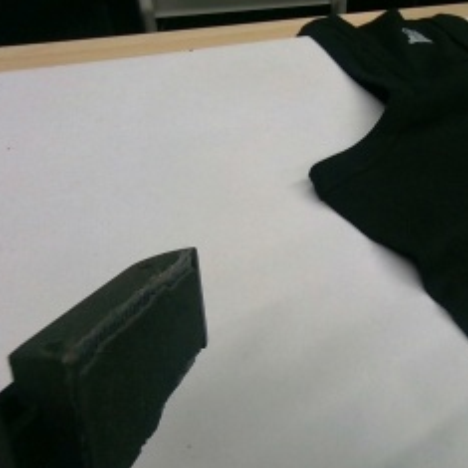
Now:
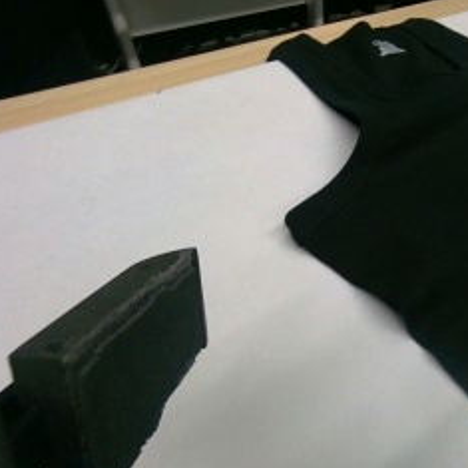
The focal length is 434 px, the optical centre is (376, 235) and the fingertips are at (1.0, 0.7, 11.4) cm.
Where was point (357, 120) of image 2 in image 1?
[383, 95]
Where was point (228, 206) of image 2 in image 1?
[252, 157]
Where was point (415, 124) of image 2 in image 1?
[440, 104]
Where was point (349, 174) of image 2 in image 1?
[373, 140]
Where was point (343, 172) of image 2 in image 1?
[367, 138]
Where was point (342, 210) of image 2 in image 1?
[364, 171]
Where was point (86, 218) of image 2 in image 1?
[113, 153]
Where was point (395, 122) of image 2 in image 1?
[421, 99]
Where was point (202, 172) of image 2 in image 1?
[229, 125]
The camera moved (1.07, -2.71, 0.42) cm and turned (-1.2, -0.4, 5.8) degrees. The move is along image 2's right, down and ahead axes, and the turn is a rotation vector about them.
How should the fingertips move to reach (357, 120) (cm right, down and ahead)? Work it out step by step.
Same point in image 1: (383, 95)
Lens distortion: small
Corrected for the turn = (383, 95) rotated by (1.2, 0.4, -5.8) degrees = (371, 85)
Disparity in y = 85 - 120 = -35 px
Pixels from centre = 85 - 235 = -150 px
Depth = (focal length * move down - pixels from centre * move ahead) / disparity = (434 * (-2.71) - (-150) * 0.42) / (-35) = (-1176.14 - (-63)) / (-35) = -1113.14 / (-35) = 31.8 cm
Right of the camera = (x - centre x) * depth / focal length = (357 - 376) * 31.8 / 434 = -1.4 cm
Down from the camera = (y - centre y) * depth / focal length = (120 - 235) * 31.8 / 434 = -8.4 cm
From the fingertips = (right, down, depth) - fingertips = (-1.4, -8.4, 31.8) - (1.0, 0.7, 11.4) = (-2.4, -9.1, 20.4) cm
Would closing now pinch that exact spot? no
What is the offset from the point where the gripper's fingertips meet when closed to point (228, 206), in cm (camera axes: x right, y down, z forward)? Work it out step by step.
Same point in image 1: (252, 157)
Lens distortion: small
Corrected for the turn = (252, 157) rotated by (1.2, 0.4, -5.8) degrees = (247, 161)
Disparity in y = 161 - 206 = -45 px
Pixels from centre = 161 - 235 = -74 px
Depth = (focal length * move down - pixels from centre * move ahead) / disparity = (434 * (-2.71) - (-74) * 0.42) / (-45) = (-1176.14 - (-31.08)) / (-45) = -1145.06 / (-45) = 25.4 cm
Right of the camera = (x - centre x) * depth / focal length = (228 - 376) * 25.4 / 434 = -8.7 cm
Down from the camera = (y - centre y) * depth / focal length = (206 - 235) * 25.4 / 434 = -1.7 cm
From the fingertips = (right, down, depth) - fingertips = (-8.7, -1.7, 25.4) - (1.0, 0.7, 11.4) = (-9.7, -2.4, 14.0) cm
Would closing now pinch that exact spot? no
